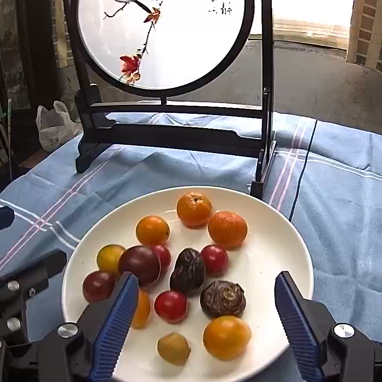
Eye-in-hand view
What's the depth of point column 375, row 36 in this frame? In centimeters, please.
About 60.3 centimeters from the camera.

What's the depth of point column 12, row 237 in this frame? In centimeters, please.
About 36.6 centimeters from the camera.

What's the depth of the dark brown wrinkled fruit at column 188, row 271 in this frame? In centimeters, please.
About 24.8 centimeters from the camera.

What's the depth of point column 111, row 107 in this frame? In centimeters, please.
About 47.7 centimeters from the camera.

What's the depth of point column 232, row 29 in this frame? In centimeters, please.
About 33.3 centimeters from the camera.

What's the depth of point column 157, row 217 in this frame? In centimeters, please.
About 31.4 centimeters from the camera.

